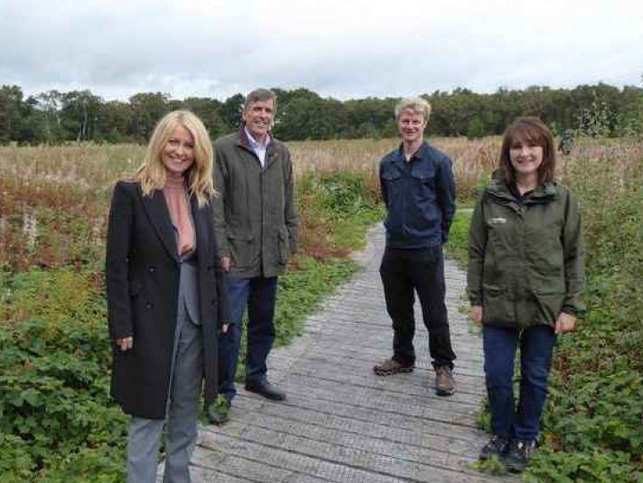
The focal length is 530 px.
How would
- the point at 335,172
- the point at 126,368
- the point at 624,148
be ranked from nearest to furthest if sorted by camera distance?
the point at 126,368
the point at 624,148
the point at 335,172

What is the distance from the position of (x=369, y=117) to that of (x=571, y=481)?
62389 mm

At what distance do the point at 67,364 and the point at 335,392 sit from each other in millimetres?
2037

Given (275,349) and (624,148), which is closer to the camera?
(275,349)

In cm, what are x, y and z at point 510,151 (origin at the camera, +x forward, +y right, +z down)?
(317, 110, -53)

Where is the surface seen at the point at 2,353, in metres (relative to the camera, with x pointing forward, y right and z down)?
(3.58, -2.22, 0.77)

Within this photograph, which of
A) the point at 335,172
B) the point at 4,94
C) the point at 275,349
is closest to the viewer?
the point at 275,349

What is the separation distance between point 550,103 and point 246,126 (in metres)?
59.8

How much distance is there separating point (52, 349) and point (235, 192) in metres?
1.93

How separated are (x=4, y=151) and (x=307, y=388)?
9.87 meters

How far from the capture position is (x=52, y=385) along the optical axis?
11.4 feet

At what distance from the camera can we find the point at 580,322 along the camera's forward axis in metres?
5.34

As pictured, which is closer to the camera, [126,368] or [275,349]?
[126,368]

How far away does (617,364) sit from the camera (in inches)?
169

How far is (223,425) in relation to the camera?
367cm

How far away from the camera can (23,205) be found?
709cm

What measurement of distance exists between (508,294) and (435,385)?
1.47m

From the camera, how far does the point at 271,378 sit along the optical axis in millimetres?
4557

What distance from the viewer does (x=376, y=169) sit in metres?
15.3

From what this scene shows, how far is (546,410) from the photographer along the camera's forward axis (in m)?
3.89

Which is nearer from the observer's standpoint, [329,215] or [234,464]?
[234,464]

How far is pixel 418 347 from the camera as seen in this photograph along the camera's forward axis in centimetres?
539

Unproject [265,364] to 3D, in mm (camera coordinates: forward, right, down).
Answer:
(4317, -455, 992)
